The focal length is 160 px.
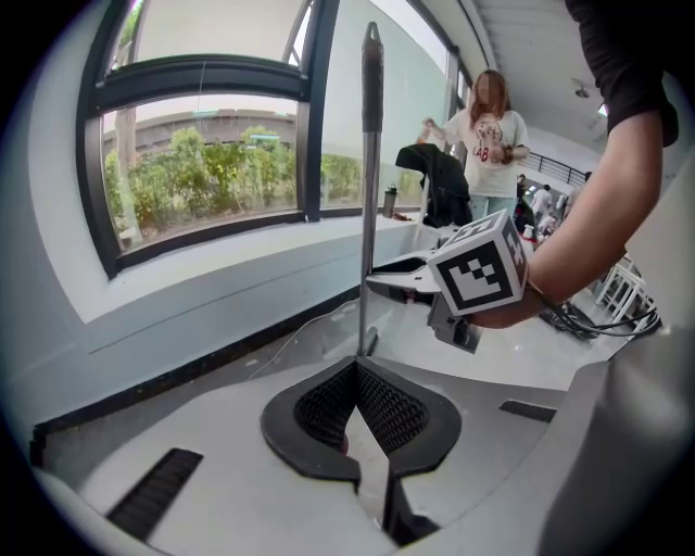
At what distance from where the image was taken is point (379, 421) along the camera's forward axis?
78 millimetres

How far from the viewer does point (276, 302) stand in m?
0.553

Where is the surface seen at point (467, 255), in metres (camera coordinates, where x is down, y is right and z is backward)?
(-0.017, 0.091, -0.114)

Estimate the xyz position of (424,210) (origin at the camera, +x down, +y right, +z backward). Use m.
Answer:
(-0.366, 0.389, -0.819)

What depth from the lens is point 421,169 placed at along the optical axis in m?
0.697

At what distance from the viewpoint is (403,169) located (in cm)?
120.7

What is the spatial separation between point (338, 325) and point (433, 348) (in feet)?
1.459

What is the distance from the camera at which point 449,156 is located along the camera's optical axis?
738mm

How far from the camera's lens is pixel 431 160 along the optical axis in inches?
25.78

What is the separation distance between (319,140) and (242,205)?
45.5 centimetres

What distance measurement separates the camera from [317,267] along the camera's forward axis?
2.028ft

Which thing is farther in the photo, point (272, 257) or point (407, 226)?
point (407, 226)

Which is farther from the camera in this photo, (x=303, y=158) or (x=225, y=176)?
(x=303, y=158)

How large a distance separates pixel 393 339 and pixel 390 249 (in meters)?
0.491

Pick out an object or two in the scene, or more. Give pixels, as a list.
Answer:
- handle (371,163)

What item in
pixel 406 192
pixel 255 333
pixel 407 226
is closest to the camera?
pixel 255 333

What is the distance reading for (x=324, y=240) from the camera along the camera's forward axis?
0.589m

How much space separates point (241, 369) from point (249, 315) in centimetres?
21.9
